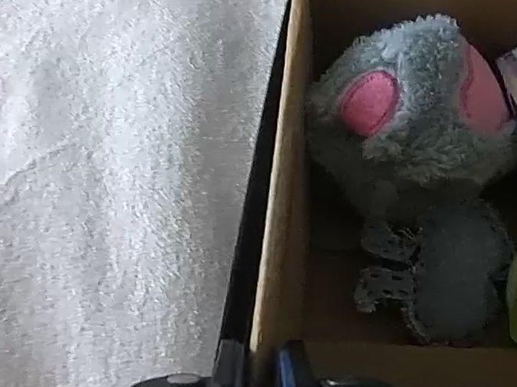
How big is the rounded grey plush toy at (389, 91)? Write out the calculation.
True span ≈ 5.8 cm
Opposite edges: (360, 37), (440, 185)
Span in pixels = √((440 − 360)² + (185 − 37)²) = 168 px
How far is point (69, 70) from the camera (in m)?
0.34
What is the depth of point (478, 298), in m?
0.21
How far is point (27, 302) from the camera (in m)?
0.27
